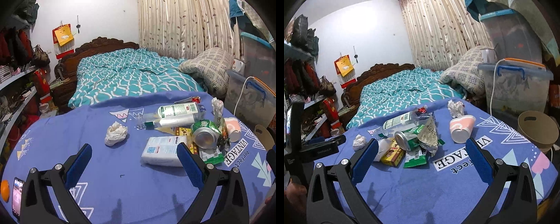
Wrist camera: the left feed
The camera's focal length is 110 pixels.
The depth of the white tissue pack at (163, 151) is 20.0 centimetres.
From the lens, the green can at (206, 132) is about 19.3 centimetres away.
Out of the crumpled white tissue at (116, 133) and the blue tablecloth at (120, 181), the one further from the camera is the crumpled white tissue.
Measured across, the crumpled white tissue at (116, 133) comes to 5.2 centimetres.
